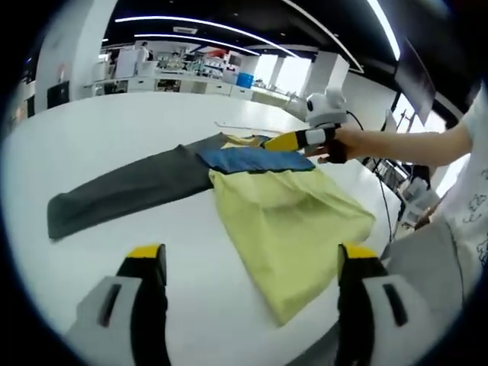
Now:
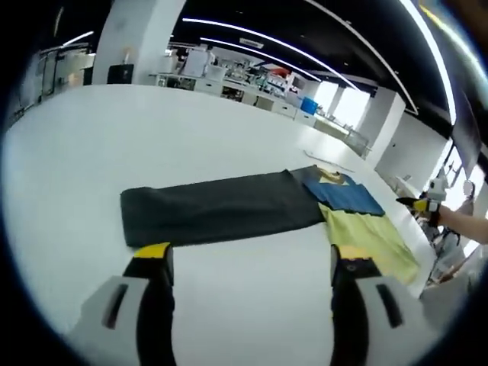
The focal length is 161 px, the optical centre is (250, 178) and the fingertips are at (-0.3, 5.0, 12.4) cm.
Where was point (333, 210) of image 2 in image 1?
[227, 173]
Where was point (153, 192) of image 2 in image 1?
[67, 194]
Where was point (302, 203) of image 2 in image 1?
[186, 173]
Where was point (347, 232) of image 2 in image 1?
[238, 193]
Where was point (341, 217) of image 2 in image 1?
[239, 179]
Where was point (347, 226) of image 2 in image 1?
[239, 188]
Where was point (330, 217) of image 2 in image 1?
[218, 181]
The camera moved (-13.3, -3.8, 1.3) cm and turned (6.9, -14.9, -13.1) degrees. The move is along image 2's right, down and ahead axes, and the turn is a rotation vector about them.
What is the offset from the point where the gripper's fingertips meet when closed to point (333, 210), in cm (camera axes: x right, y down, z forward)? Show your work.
In image 1: (227, 173)
Lens distortion: too large to triangulate
Estimated depth ≈ 29.5 cm
Right of the camera ≈ 17.1 cm
Down from the camera ≈ 6.6 cm
From the fingertips = (right, down, depth) − fingertips = (17.1, 6.6, 29.5) − (-0.3, 5.0, 12.4) = (17.4, 1.6, 17.1) cm
Would closing now pinch that exact spot? no
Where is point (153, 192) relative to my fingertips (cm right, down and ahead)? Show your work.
In image 1: (67, 194)
Lens distortion: too large to triangulate
Estimated depth ≈ 18.9 cm
Right of the camera ≈ -13.2 cm
Down from the camera ≈ 2.0 cm
From the fingertips = (right, down, depth) − fingertips = (-13.2, 2.0, 18.9) − (-0.3, 5.0, 12.4) = (-12.9, -3.0, 6.5) cm
Would closing now pinch that exact spot? no
